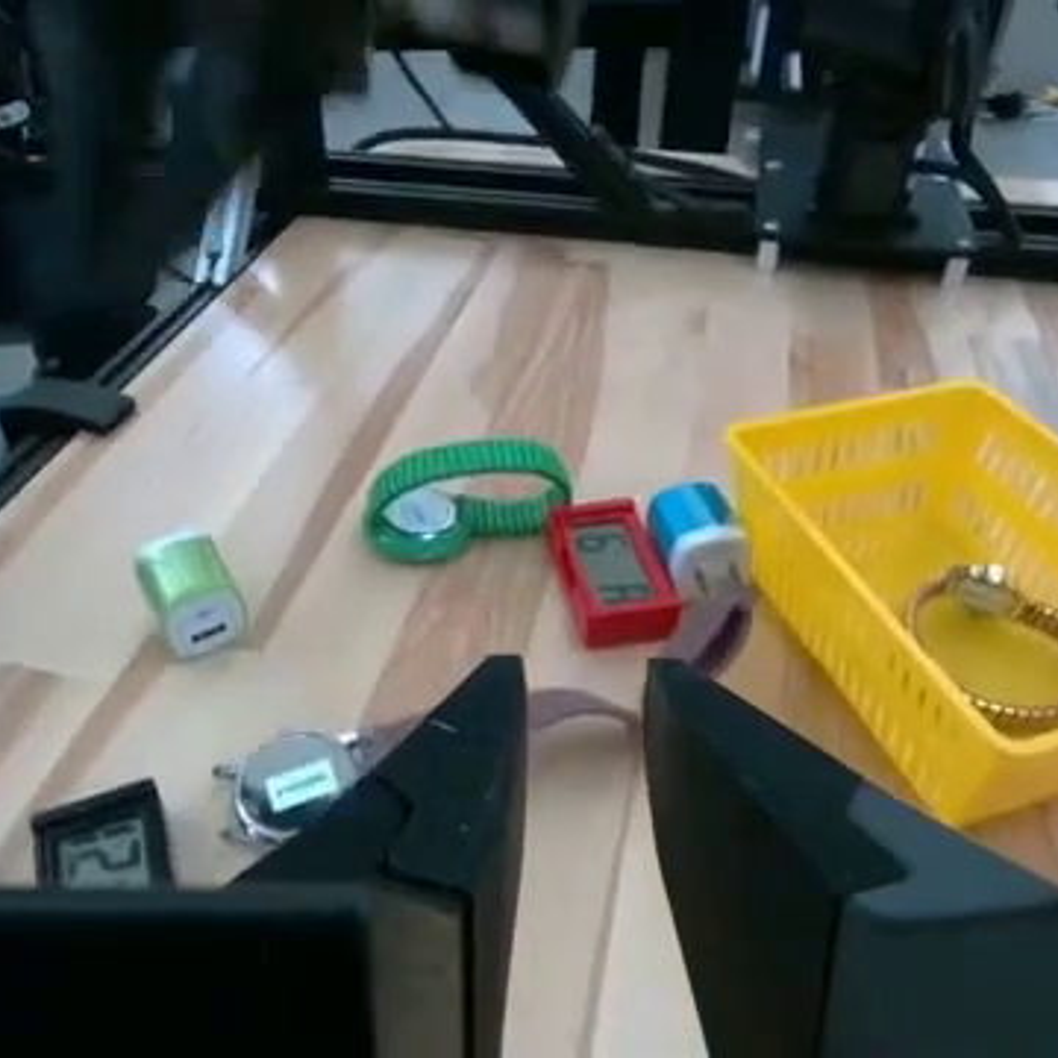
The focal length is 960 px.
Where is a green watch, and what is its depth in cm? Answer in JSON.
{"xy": [424, 524], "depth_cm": 37.2}
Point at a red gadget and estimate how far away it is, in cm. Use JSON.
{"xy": [621, 592], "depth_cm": 34.1}
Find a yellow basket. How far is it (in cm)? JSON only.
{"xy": [909, 483], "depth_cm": 37.1}
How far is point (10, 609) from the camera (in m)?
0.35
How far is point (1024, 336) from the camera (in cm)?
50.7
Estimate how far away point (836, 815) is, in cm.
6.8
